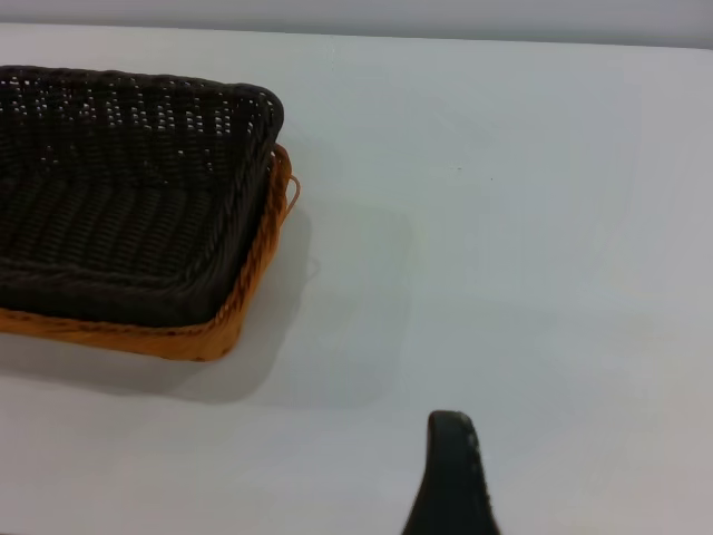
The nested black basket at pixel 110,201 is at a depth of 604 millimetres.
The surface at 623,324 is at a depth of 533 millimetres.
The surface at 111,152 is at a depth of 594 millimetres.
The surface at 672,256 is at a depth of 565 millimetres.
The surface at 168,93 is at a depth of 548 millimetres.
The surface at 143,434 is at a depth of 497 millimetres.
